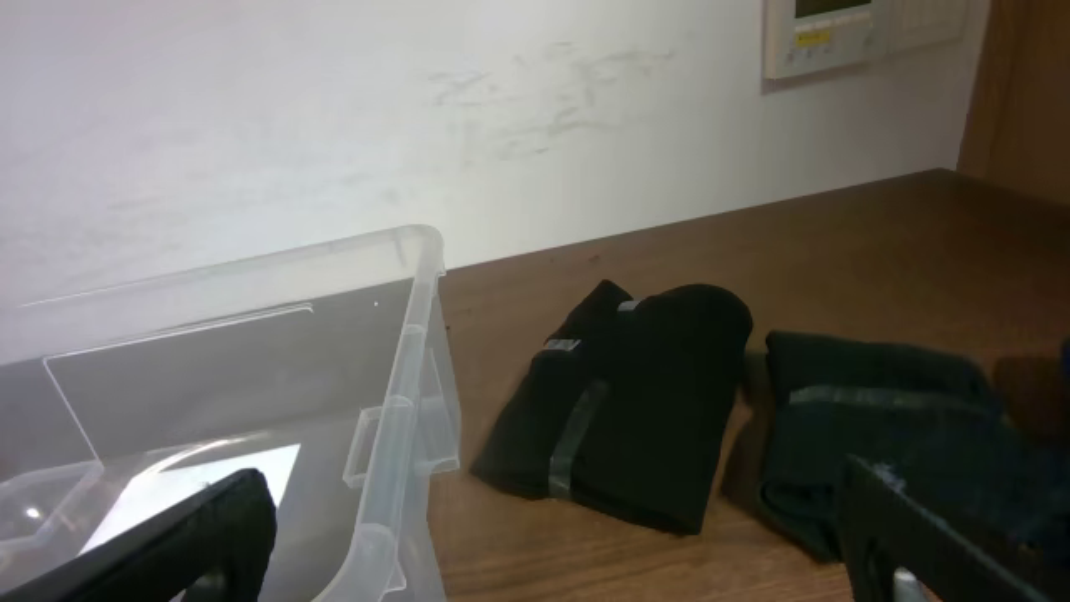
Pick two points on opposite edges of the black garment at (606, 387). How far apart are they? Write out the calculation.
Real span ≈ 12.3 cm
Opposite edges: (532, 368), (726, 420)
Span in the image = √((726 - 532)² + (420 - 368)²) = 201 px
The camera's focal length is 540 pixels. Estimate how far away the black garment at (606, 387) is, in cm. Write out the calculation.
Distance from the camera = focal length × real span / span in the image = 540 × 12.3 / 201 = 33.0 cm
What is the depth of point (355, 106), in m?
0.54
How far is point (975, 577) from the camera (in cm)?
6.1
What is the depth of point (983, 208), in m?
0.55
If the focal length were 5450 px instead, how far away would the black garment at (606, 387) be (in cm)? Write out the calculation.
Distance from the camera = focal length × real span / span in the image = 5450 × 12.3 / 201 = 333.5 cm
